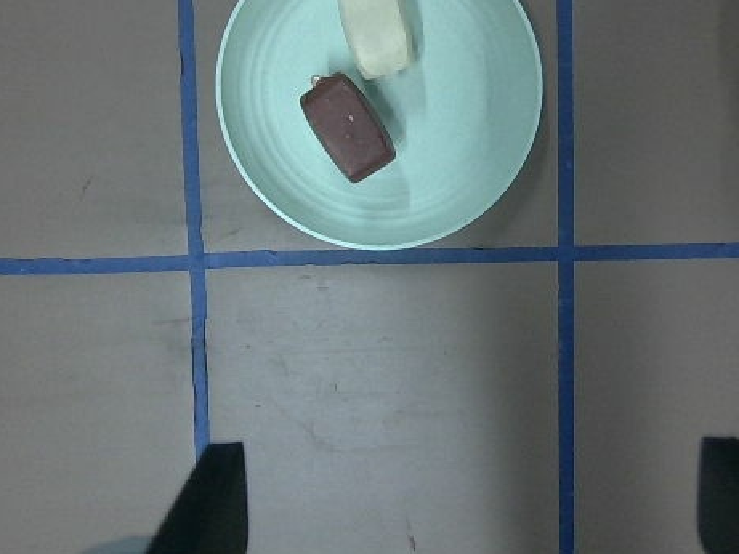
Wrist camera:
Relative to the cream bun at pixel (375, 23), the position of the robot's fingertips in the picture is lower.
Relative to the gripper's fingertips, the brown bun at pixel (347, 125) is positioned 4.9 centimetres left, 6.7 centimetres up and 28.1 centimetres forward.
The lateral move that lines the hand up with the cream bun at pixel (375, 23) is 3.2 centimetres left.
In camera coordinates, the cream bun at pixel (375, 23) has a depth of 42.8 centimetres.
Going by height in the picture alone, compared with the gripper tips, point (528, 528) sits lower.
